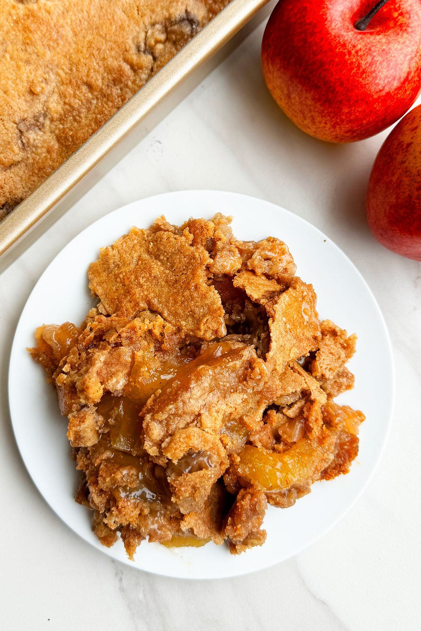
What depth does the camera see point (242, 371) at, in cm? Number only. 26
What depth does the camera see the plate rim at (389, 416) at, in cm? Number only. 30
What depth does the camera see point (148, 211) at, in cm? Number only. 30
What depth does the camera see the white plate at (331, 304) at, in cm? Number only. 31
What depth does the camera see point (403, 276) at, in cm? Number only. 33
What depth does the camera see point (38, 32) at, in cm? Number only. 27
